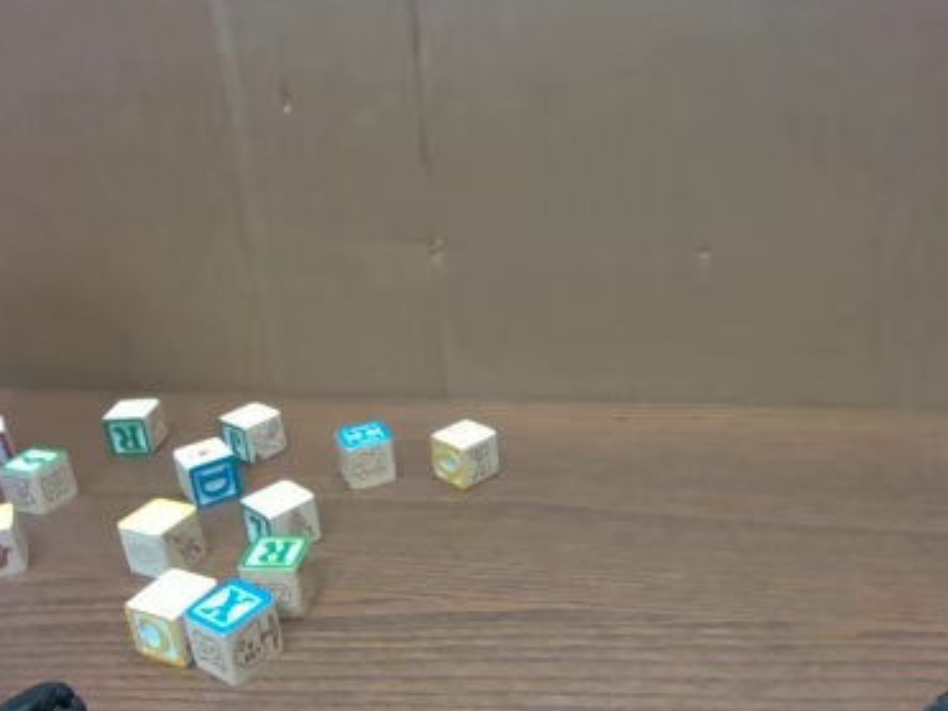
Q: Which way should I slide the picture under the crop box to centre the cream picture cube located at (162, 535), left or right?
A: right
Q: Which half of the picture (right or left) would you mask so that the cream picture cube located at (162, 535) disappears?
A: left
